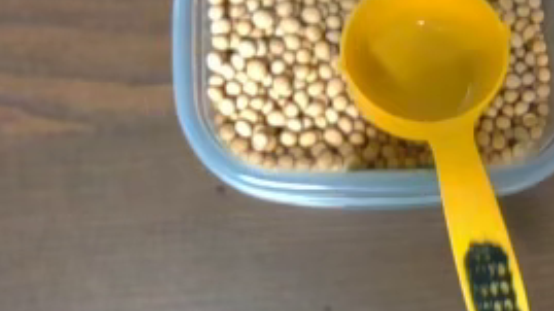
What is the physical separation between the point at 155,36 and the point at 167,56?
1.2cm

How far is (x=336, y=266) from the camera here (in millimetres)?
313

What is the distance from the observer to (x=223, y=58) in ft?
0.877

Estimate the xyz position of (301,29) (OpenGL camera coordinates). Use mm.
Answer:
(11, 51, -276)

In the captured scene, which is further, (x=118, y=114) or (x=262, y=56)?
(x=118, y=114)

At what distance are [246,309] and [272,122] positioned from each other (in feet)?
0.317

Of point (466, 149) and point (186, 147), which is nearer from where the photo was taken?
point (466, 149)

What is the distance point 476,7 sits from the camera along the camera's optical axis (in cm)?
25.7

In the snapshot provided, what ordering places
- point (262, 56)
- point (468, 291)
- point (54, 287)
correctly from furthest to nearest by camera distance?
1. point (54, 287)
2. point (262, 56)
3. point (468, 291)

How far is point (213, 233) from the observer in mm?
320

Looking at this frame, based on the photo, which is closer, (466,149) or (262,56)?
(466,149)

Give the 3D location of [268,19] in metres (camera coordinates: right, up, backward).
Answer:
(-0.002, 0.054, -0.273)

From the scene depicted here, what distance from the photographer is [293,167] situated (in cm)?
26.3

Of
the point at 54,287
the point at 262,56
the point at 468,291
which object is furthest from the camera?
the point at 54,287

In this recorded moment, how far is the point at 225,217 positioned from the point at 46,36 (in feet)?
0.393

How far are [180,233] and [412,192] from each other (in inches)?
4.87

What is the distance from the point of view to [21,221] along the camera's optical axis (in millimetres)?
328

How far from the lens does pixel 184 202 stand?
0.323 m

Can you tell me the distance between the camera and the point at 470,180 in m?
0.234

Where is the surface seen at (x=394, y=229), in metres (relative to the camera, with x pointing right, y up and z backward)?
(0.056, -0.035, -0.313)

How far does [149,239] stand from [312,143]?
0.327 ft

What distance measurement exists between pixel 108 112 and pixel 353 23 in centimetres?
13.2

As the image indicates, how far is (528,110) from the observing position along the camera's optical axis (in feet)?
0.862
